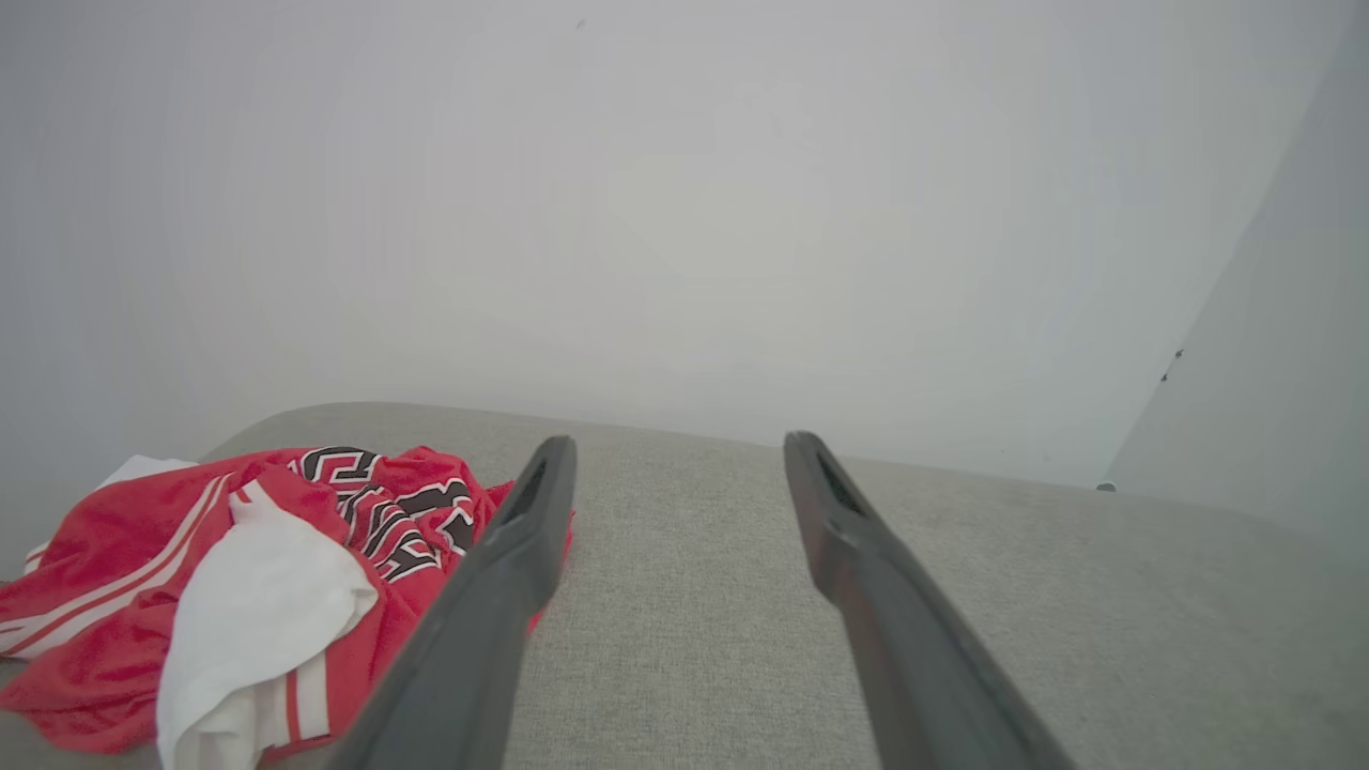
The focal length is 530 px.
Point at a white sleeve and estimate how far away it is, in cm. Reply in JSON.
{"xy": [278, 595], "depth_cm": 19.8}
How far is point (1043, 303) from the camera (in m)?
0.610
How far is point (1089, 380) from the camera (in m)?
0.659
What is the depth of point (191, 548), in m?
0.246
